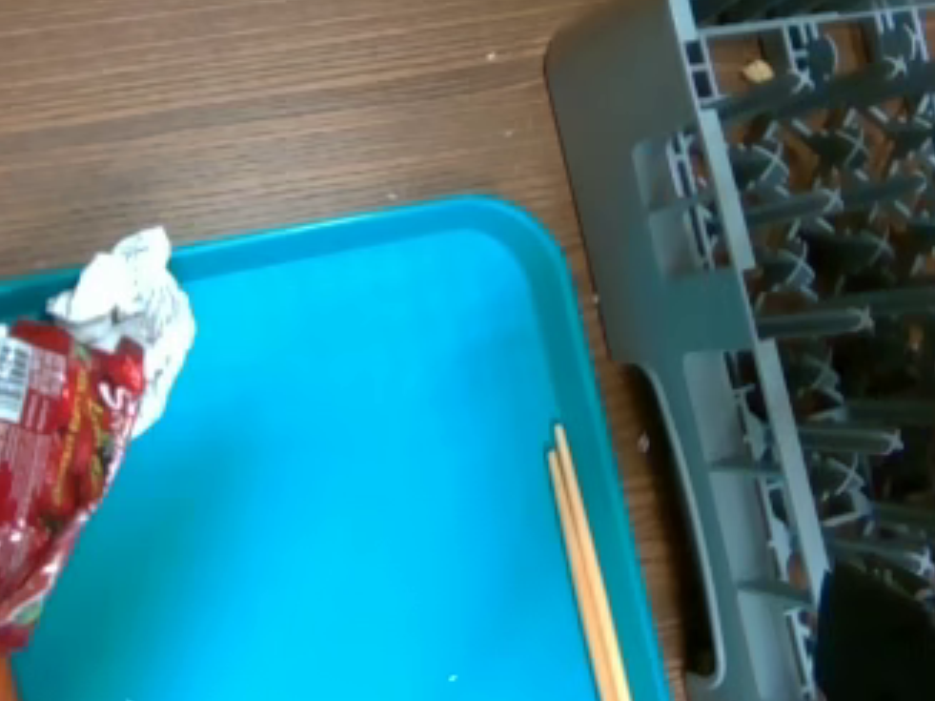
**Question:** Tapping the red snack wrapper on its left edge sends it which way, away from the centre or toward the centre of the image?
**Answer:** toward the centre

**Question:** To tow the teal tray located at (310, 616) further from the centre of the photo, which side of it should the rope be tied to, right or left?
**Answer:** left

